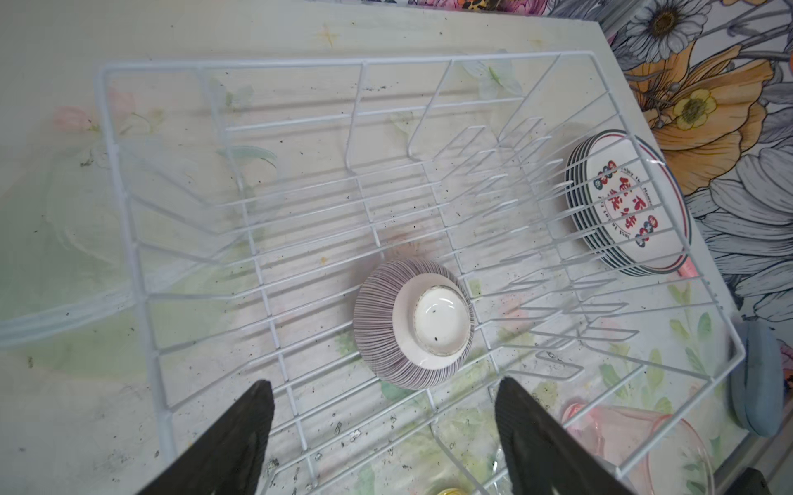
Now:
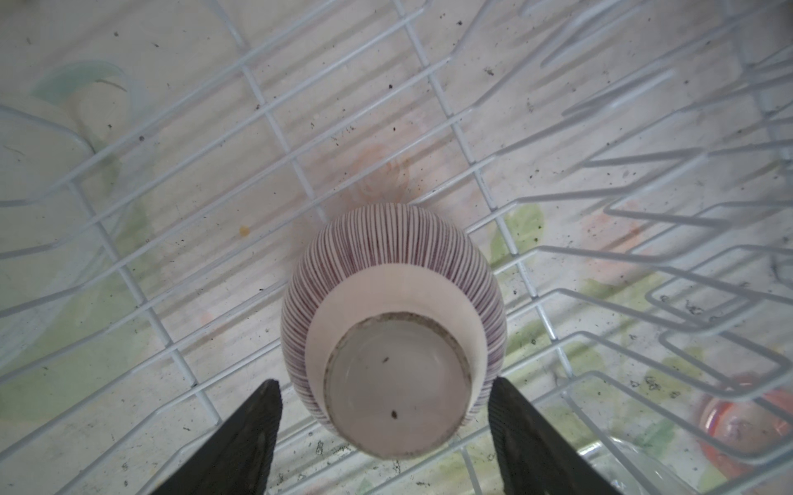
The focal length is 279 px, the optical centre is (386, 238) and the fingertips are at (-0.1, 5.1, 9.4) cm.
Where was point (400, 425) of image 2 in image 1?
[438, 343]
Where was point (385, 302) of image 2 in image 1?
[440, 282]
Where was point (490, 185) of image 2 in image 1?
[461, 263]
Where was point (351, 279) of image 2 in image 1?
[420, 275]
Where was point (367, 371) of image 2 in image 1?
[427, 315]
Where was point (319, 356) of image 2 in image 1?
[411, 299]
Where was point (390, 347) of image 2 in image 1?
[437, 305]
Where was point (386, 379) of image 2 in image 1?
[436, 319]
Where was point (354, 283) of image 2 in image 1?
[422, 276]
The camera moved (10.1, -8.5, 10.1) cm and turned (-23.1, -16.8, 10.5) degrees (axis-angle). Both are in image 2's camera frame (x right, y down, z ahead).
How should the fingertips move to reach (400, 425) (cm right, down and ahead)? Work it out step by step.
Match in image 1: (438, 343)
Lens distortion: small
Corrected for the turn = (438, 343) rotated by (23.1, 16.8, -10.5) degrees = (534, 211)
Shift in y = 211 - 425 = -214 px
Pixels from centre = 211 - 238 = -27 px
Depth = (focal length * move down - pixels from centre * move ahead) / shift = (279 * (-8.5) - (-27) * 10.1) / (-214) = (-2371.5 - (-272.7)) / (-214) = -2098.8 / (-214) = 9.8 cm
Right of the camera ≈ 0.5 cm
Down from the camera ≈ 6.2 cm
Offset = (right, down, depth) - fingertips = (0.5, 6.2, 9.8) - (-0.1, 5.1, 9.4) = (0.6, 1.1, 0.4) cm
Between the fingers? maybe
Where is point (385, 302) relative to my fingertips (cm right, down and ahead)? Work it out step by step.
Match in image 1: (440, 282)
Lens distortion: small
Corrected for the turn = (440, 282) rotated by (23.1, 16.8, -10.5) degrees = (534, 145)
Shift in y = 145 - 302 = -157 px
Pixels from centre = 145 - 238 = -93 px
Depth = (focal length * move down - pixels from centre * move ahead) / shift = (279 * (-8.5) - (-93) * 10.1) / (-157) = (-2371.5 - (-939.3)) / (-157) = -1432.2 / (-157) = 9.1 cm
Right of the camera = (x - centre x) * depth / focal length = (385 - 386) * 9.1 / 279 = 0.0 cm
Down from the camera = (y - centre y) * depth / focal length = (302 - 238) * 9.1 / 279 = 2.1 cm
Offset = (right, down, depth) - fingertips = (0.0, 2.1, 9.1) - (-0.1, 5.1, 9.4) = (0.1, -3.0, -0.3) cm
Between the fingers? no
